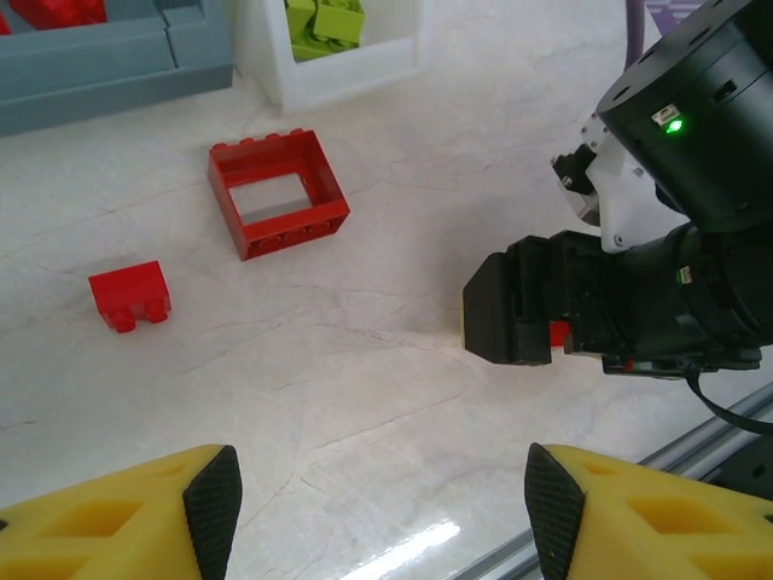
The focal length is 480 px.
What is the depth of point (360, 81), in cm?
30.6
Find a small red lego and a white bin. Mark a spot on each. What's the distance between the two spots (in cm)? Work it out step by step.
Small red lego: pixel (278, 156), depth ≈ 29.2 cm
White bin: pixel (393, 53), depth ≈ 31.3 cm
Offset in the image plane ≈ 10.3 cm
Depth offset = 31.3 − 29.2 = 2.1 cm
Distance = √(offset in the image plane² + depth offset²) = √(10.3² + 2.1²) = 10.5 cm
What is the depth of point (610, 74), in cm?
46.4
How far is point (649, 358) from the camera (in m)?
0.23
